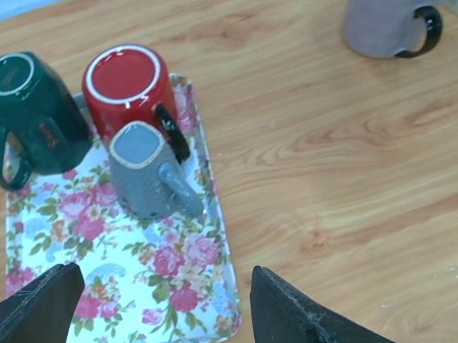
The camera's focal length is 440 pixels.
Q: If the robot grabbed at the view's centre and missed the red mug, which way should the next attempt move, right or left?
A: Left
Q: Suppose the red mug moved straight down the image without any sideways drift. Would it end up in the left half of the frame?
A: Yes
